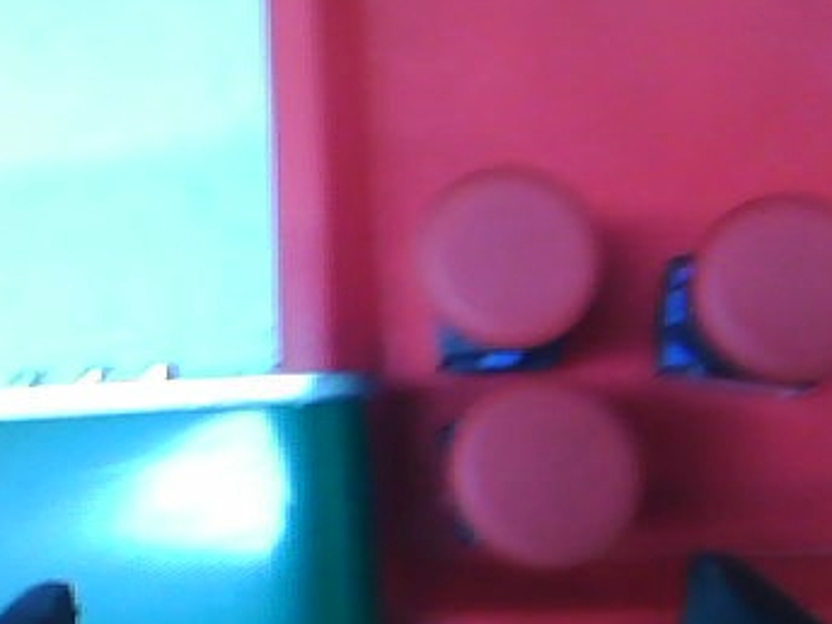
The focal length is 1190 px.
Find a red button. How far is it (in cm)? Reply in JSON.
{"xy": [540, 463], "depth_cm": 23.3}
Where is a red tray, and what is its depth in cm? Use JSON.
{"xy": [692, 1], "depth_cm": 32.2}
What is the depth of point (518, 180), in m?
0.24
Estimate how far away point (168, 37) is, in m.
0.33
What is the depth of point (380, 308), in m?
0.31
